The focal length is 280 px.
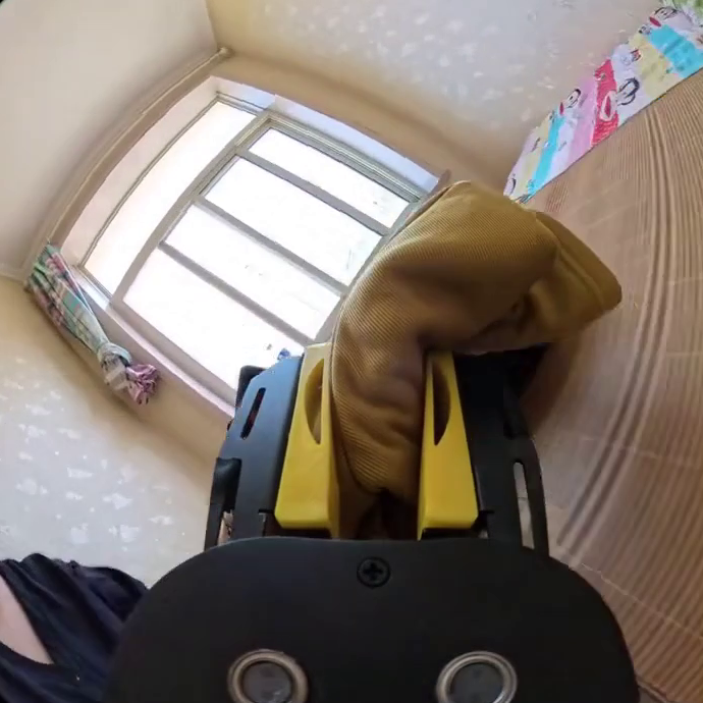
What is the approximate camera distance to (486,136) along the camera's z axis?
1168 mm

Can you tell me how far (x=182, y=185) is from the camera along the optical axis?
1501 mm

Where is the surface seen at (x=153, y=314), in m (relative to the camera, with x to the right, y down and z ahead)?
(-1.149, -0.213, 1.433)

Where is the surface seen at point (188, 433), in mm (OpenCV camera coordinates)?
(-807, 398, 1259)

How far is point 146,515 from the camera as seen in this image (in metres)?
0.733

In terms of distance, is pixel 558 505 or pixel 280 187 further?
pixel 280 187

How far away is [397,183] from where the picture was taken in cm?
152.9

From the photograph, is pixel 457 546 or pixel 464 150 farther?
pixel 464 150

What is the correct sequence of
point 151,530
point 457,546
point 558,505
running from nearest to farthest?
point 457,546, point 558,505, point 151,530

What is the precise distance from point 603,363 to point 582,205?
374 millimetres

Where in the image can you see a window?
(250,247)

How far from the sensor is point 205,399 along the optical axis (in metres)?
1.258

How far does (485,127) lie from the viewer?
3.682 feet

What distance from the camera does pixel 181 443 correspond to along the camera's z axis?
4.095 ft

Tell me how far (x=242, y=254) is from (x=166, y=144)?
118.8 cm

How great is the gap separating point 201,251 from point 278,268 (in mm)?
499

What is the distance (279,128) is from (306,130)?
20.2cm

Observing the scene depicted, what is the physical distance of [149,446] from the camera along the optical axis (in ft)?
3.510
